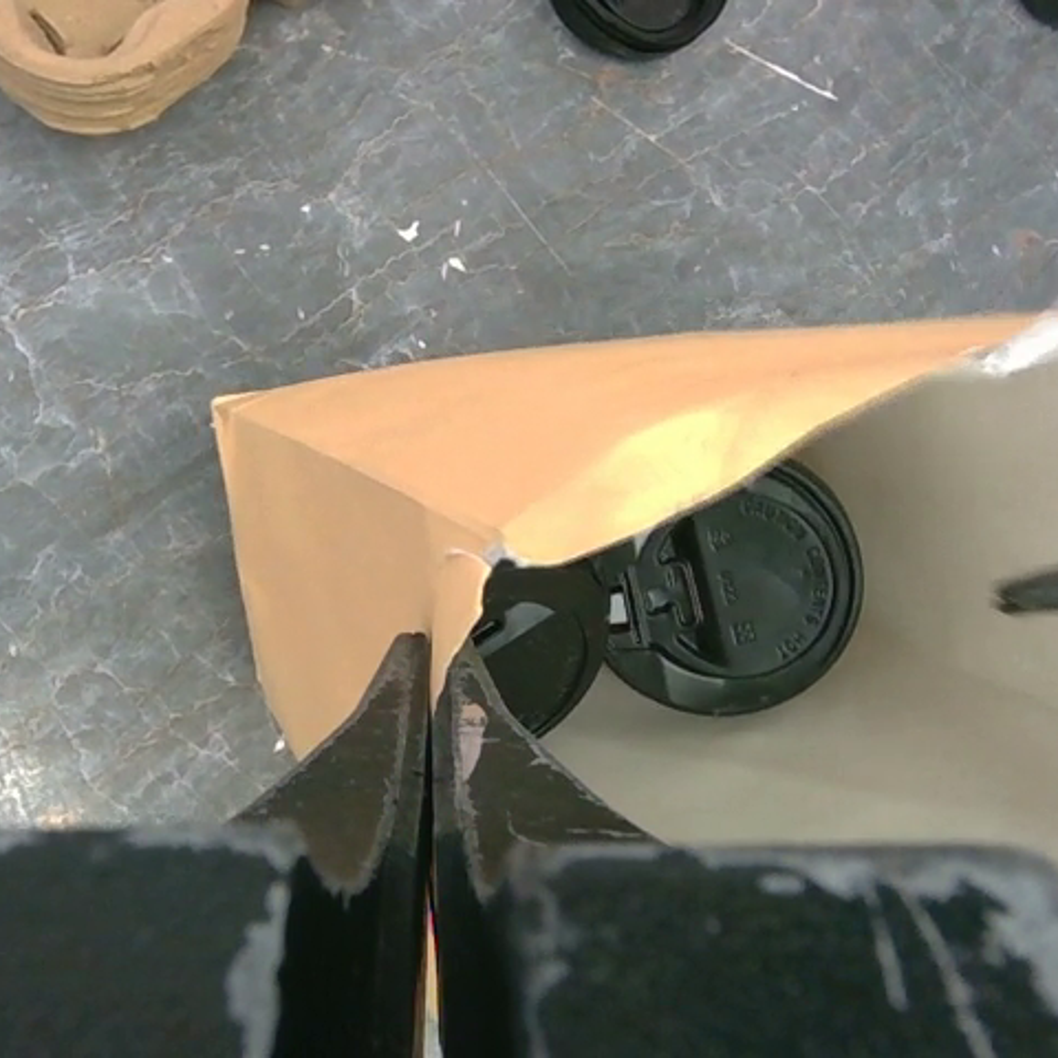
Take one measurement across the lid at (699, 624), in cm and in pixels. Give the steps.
Physical span ≈ 9.1 cm
Edge pixels: (613, 669), (856, 544)
Apparent span = sqrt((856 - 613)^2 + (669 - 544)^2) = 273 px
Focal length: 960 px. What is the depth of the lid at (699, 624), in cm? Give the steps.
Depth = focal length * physical span / apparent span = 960 * 9.1 / 273 = 32.0 cm
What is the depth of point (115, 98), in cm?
33.6
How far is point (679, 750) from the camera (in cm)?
30.6
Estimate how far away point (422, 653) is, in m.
0.131
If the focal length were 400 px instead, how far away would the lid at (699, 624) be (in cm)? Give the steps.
Depth = focal length * physical span / apparent span = 400 * 9.1 / 273 = 13.3 cm
